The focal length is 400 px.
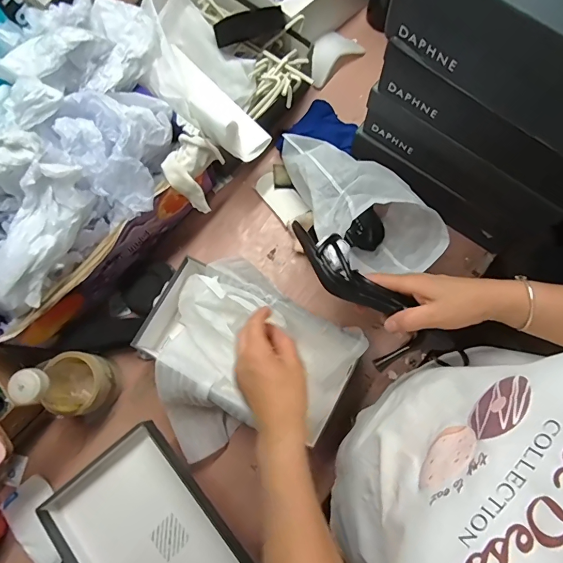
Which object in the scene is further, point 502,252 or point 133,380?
point 502,252

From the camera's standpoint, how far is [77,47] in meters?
0.513

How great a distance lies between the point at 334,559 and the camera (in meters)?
0.352

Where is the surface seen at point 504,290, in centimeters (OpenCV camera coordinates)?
(22.3, 0.9, 39.9)

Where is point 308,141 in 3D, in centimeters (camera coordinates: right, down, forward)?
(4.5, -23.4, 66.7)

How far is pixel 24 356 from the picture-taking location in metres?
0.596

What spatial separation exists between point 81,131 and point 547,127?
527 mm

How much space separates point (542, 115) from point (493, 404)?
28.2 centimetres

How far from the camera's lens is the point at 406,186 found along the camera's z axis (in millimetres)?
543

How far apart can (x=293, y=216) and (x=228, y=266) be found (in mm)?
162

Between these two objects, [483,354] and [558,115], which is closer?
[558,115]

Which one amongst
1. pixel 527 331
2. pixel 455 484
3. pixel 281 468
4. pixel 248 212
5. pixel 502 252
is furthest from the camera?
pixel 502 252

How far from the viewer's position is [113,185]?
1.717ft

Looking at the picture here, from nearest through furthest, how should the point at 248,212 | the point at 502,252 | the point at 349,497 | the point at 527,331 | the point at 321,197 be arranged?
the point at 527,331, the point at 349,497, the point at 321,197, the point at 248,212, the point at 502,252

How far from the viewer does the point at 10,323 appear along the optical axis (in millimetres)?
547

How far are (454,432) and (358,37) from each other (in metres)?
0.756

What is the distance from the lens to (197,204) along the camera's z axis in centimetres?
59.8

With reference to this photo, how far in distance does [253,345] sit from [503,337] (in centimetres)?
31.8

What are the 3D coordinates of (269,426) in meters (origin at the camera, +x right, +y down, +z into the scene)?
(-0.011, 0.135, 0.373)

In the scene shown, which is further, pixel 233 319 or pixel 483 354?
pixel 233 319

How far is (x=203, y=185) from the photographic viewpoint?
667 mm

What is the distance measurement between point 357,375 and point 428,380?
0.738 ft

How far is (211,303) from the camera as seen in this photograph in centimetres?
57.1
